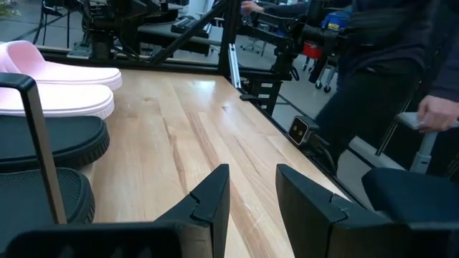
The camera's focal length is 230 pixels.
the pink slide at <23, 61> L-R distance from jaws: 333 millimetres left
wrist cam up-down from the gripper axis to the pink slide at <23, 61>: 36 millimetres up
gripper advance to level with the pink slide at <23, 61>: 273 millimetres
